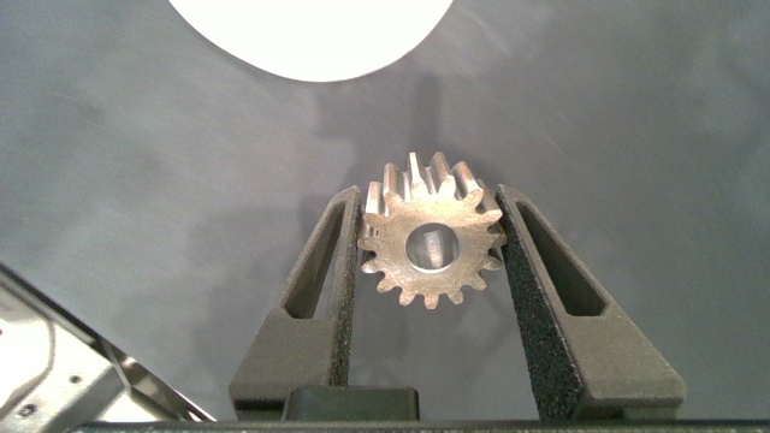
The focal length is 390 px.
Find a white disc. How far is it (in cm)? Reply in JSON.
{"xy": [308, 40], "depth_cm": 17.8}
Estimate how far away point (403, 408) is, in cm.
5.7
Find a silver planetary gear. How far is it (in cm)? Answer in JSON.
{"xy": [431, 236], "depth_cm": 11.6}
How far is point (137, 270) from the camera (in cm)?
22.7
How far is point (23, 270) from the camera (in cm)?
22.8
